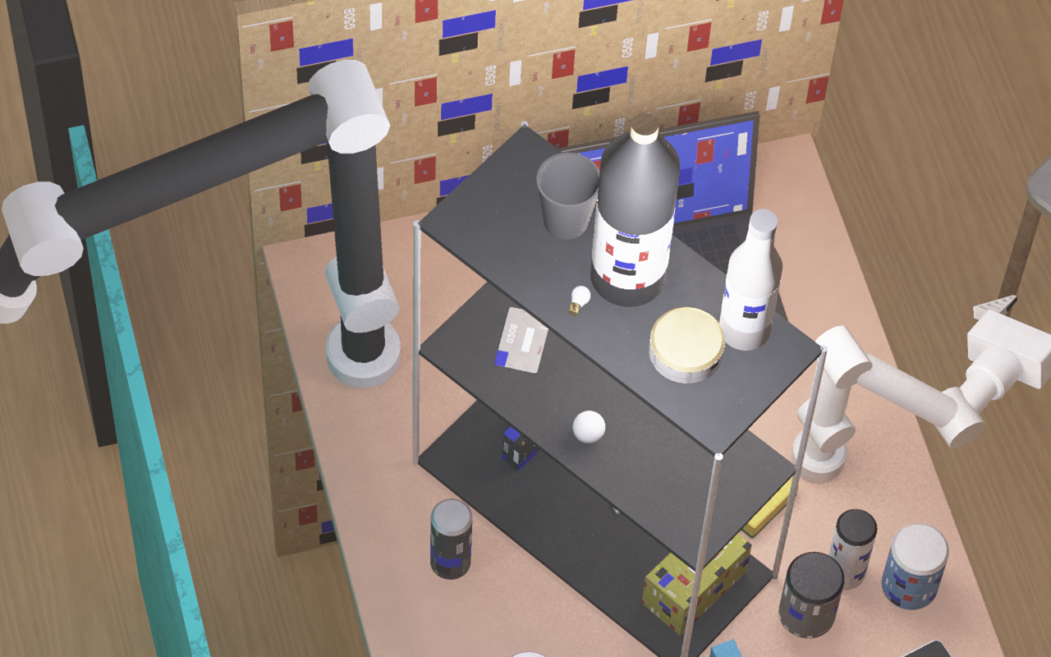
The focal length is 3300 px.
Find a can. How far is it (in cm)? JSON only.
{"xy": [811, 594], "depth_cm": 416.6}
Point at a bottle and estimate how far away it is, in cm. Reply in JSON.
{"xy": [752, 285], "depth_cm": 366.5}
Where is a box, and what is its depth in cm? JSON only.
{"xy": [678, 582], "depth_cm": 419.4}
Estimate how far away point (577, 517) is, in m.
4.325
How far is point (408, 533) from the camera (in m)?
4.315
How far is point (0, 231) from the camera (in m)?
5.645
